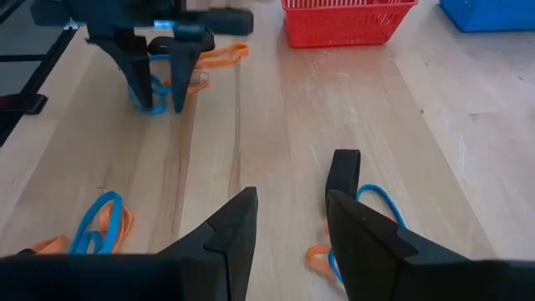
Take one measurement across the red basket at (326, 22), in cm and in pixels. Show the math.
Actual span ≈ 13.6 cm
Edges: (286, 23), (399, 23)
Span in pixels = 399 − 286 = 113 px
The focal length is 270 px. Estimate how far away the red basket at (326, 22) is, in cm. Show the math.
Distance from the camera = focal length × actual span / span in pixels = 270 × 13.6 / 113 = 32.5 cm
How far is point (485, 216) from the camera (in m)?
0.214
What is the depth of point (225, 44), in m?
0.354
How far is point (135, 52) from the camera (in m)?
0.256
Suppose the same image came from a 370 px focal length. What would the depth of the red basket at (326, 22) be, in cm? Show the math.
Distance from the camera = focal length × actual span / span in pixels = 370 × 13.6 / 113 = 44.5 cm
